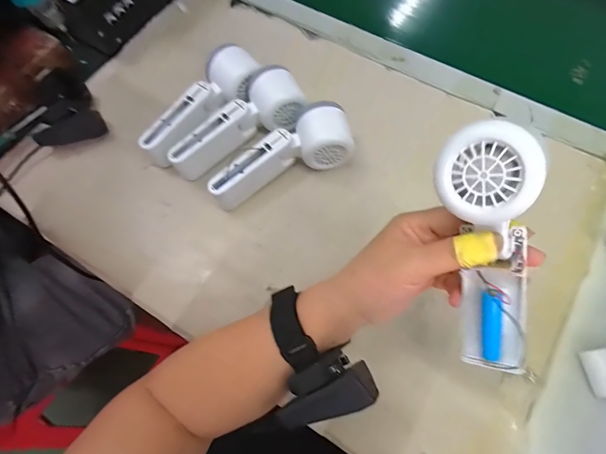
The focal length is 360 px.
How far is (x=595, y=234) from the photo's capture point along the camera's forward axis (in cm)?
35.1

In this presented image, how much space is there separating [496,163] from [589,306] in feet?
0.81

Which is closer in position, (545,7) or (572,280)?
(572,280)

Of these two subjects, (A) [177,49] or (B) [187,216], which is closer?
(B) [187,216]

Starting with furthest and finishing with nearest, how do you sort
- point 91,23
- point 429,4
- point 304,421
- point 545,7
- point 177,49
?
point 429,4, point 545,7, point 177,49, point 91,23, point 304,421

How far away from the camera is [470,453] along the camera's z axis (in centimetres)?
29.3

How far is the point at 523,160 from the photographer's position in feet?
0.59

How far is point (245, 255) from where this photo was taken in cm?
38.1

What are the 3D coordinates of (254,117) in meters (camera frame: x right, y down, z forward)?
(-0.054, -0.125, 0.417)

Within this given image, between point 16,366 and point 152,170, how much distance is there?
1.057 feet

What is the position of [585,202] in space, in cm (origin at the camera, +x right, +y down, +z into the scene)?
(30.9, -2.6, 36.8)

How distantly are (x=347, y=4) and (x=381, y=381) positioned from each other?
7.575 feet

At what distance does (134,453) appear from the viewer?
259 mm

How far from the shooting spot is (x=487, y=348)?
0.24 m

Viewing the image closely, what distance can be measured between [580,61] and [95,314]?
5.078 ft

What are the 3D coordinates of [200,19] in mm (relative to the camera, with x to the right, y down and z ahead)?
(-141, -289, 517)

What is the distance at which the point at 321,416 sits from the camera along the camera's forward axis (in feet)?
0.82

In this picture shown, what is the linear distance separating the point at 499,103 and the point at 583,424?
35.2 cm

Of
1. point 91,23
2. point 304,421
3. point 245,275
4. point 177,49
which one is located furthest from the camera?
point 177,49

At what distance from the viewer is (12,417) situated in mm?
512

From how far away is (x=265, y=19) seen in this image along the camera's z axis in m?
0.50

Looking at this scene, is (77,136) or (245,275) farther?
(77,136)

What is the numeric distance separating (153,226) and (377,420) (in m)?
0.30
